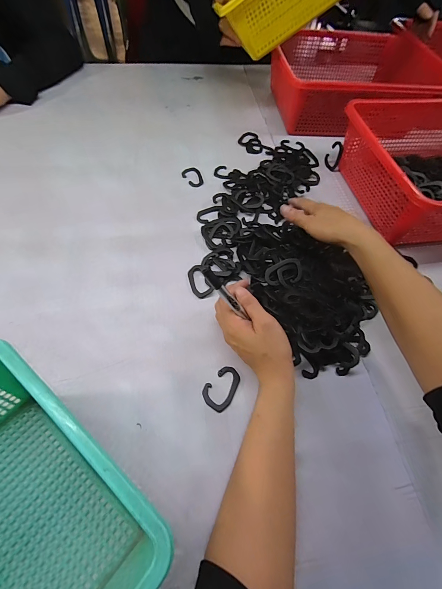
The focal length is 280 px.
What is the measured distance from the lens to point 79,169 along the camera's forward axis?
0.531m

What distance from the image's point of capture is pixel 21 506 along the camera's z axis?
0.267 metres

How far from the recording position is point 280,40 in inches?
21.96

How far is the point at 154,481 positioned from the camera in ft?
0.943

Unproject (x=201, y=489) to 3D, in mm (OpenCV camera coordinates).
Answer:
(-20, 199, 287)

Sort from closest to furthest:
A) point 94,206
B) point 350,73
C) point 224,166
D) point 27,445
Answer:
point 27,445 < point 94,206 < point 224,166 < point 350,73

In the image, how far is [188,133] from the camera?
625 mm

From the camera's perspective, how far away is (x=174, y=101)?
694 millimetres

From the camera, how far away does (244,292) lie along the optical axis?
0.328m

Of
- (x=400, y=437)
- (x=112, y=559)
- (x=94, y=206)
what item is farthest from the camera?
(x=94, y=206)

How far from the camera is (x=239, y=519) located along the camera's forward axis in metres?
0.232

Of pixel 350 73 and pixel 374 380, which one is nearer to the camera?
pixel 374 380

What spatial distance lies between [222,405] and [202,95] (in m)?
0.751

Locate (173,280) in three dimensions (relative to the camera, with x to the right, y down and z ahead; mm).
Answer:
(-70, -20, 416)

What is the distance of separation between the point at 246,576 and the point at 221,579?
20 mm

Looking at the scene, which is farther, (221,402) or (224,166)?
(224,166)

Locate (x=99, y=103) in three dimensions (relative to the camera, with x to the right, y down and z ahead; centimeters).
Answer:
(-28.3, -44.6, 65.8)

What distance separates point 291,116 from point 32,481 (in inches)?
29.19

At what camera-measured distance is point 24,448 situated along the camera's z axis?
0.291 metres

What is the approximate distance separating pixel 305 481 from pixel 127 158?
1.981 feet

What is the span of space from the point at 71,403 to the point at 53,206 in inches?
13.07

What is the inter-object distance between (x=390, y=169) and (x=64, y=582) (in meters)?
0.611

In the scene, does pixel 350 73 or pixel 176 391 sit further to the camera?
pixel 350 73
